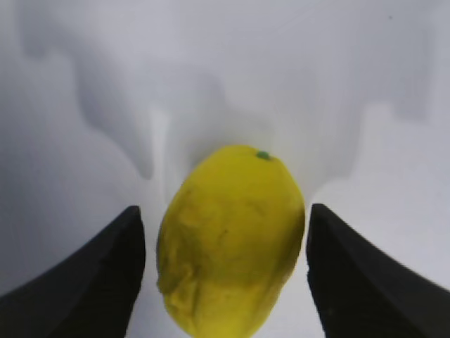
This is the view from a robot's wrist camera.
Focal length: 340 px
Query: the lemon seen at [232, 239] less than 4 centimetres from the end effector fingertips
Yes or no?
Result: Yes
